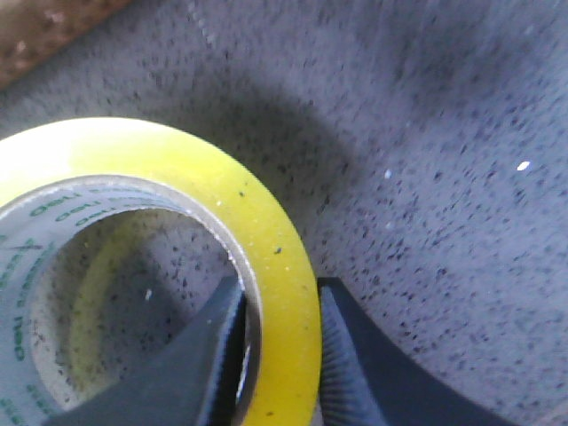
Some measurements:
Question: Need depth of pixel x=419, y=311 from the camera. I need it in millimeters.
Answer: About 162 millimeters from the camera.

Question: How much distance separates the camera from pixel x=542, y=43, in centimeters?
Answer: Somewhere near 17.3 centimeters.

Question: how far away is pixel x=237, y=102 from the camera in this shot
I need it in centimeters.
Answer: Maybe 18.1 centimeters.

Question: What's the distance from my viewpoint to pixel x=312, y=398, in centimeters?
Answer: 9.7 centimeters from the camera.

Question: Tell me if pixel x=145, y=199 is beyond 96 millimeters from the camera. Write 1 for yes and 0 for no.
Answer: 1

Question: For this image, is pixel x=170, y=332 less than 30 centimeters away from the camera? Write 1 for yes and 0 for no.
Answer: 1

